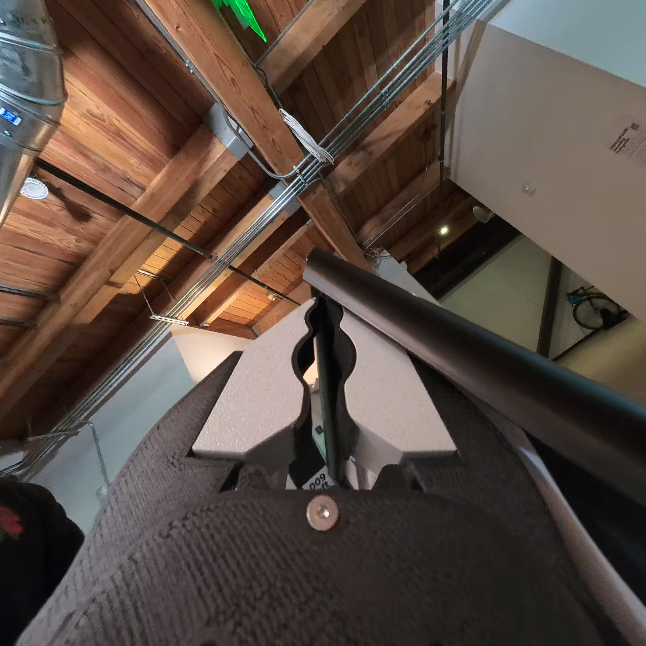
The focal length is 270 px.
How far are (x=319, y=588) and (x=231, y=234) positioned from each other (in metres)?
3.01

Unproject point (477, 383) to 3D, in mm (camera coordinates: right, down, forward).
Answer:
(42, 16, 73)

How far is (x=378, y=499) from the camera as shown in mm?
51

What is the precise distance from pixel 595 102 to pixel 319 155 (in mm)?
1931

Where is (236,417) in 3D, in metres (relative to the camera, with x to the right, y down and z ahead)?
(-0.023, 0.025, 0.071)

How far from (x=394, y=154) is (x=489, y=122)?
103.4 cm

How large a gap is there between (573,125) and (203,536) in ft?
10.56

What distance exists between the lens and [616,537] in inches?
2.47

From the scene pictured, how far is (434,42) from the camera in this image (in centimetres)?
192.9

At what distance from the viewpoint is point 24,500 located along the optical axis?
0.32 meters

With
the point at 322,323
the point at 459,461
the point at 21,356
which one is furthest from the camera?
the point at 21,356

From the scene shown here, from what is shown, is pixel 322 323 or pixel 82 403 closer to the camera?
pixel 322 323

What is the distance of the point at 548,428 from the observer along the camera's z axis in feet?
0.21

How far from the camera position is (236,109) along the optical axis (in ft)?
5.17

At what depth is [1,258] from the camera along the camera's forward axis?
1964mm

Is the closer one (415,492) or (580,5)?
(415,492)

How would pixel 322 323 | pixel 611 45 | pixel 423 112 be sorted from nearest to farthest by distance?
pixel 322 323 → pixel 611 45 → pixel 423 112

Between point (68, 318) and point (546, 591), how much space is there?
3028 mm

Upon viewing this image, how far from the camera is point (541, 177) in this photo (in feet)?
8.70

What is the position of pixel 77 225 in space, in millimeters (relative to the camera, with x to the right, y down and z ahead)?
(-1875, -746, 2086)

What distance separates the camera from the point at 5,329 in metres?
2.33

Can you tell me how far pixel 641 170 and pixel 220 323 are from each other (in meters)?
4.31
